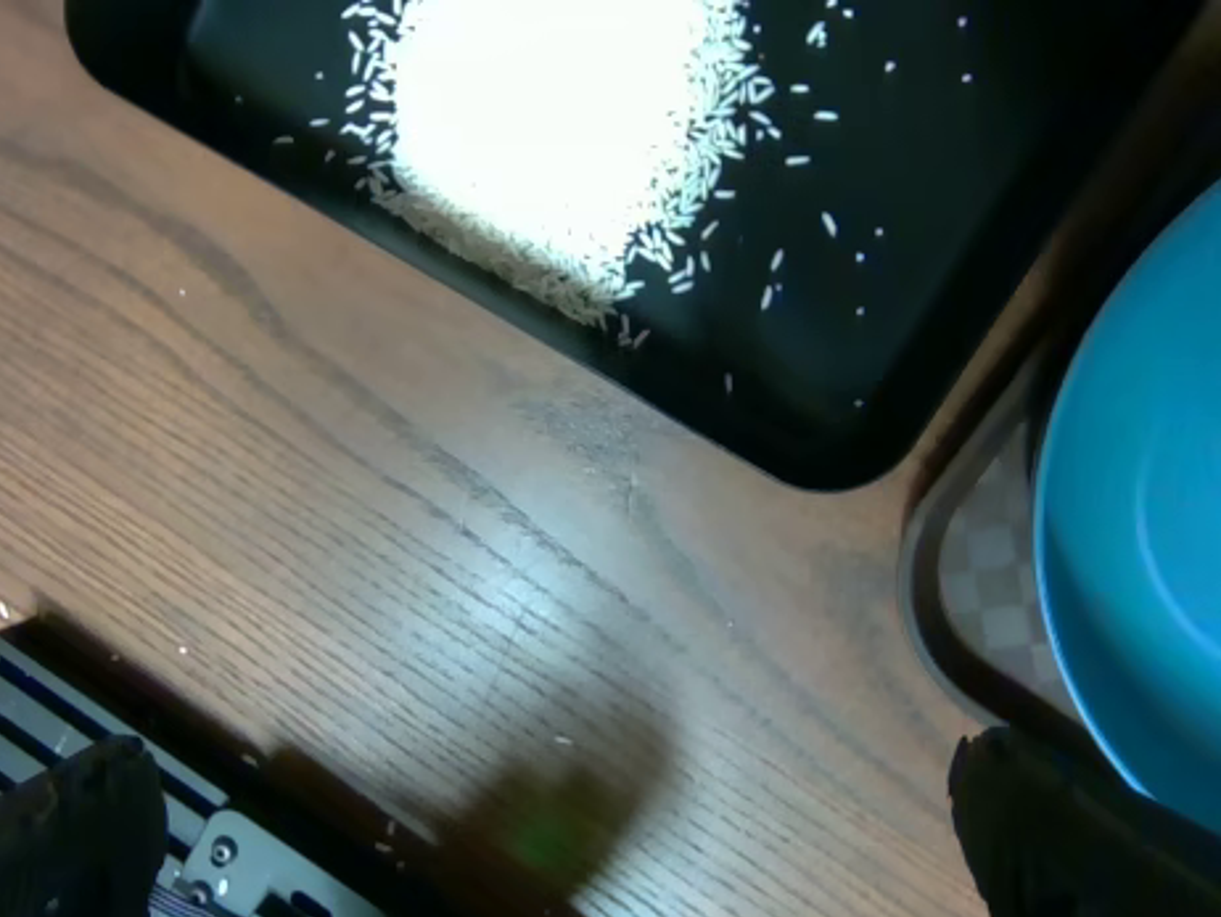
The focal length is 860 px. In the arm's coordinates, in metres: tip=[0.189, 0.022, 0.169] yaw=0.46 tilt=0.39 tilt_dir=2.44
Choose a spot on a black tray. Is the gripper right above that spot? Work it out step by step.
Black tray: pixel (952, 159)
Where the gripper would land: (641, 529)
Gap right in the image ≈ 0.086 m
Gap up in the image ≈ 0.109 m
Image right, in the arm's axes = (cos(yaw), sin(yaw)) = (cos(0.46), sin(0.46)) = (0.896, 0.444)
Image up, in the arm's axes = (-sin(yaw), cos(yaw)) = (-0.444, 0.896)
Move = gap right × image right + gap up × image up = 0.086 × (0.896, 0.444) + 0.109 × (-0.444, 0.896) = (0.029, 0.136) m
Goal = tip + move = (0.189, 0.022) + (0.029, 0.136) = (0.218, 0.158) m
Length of the move = √(0.029² + 0.136²) = 0.139 m
Lined up (within 0.02 m)? 0.139 ≥ 0.02, so no
